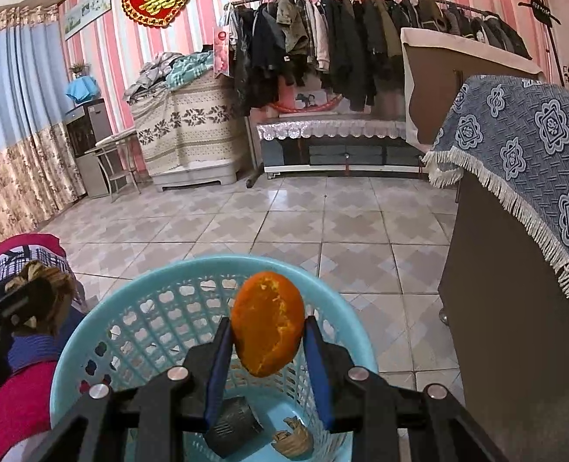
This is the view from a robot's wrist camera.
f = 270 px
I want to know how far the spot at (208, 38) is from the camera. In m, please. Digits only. 1.74
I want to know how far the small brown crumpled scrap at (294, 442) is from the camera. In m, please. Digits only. 0.25
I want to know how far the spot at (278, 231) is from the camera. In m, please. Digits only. 1.28
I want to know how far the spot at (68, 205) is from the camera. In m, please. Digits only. 2.23
